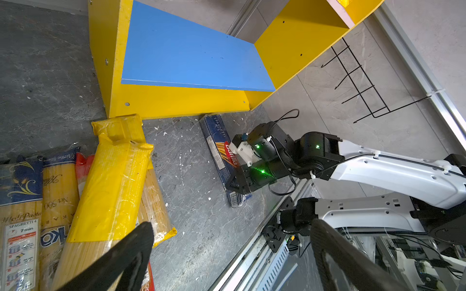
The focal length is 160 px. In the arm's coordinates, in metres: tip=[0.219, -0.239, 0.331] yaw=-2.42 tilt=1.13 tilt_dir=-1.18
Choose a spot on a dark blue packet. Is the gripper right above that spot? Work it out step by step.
Dark blue packet: pixel (216, 141)
Where the gripper would land: (137, 244)
Offset right in the image: about 0.138 m
Offset up in the image: about 0.240 m
Image right, in the arm's axes = (cos(yaw), sin(yaw)) = (cos(-2.42), sin(-2.42)) = (-0.751, -0.661)
Image up, in the arm's axes = (-sin(yaw), cos(yaw)) = (0.661, -0.751)
Move = offset right * image right + offset up * image up = 0.138 * (-0.751, -0.661) + 0.240 * (0.661, -0.751) = (0.055, -0.271) m
Goal = tip + move = (0.219, -0.239) + (0.055, -0.271) = (0.274, -0.510) m
Length of the move = sqrt(0.055^2 + (-0.271)^2) = 0.277 m
Lined up (within 0.02 m)? 0.277 >= 0.02, so no
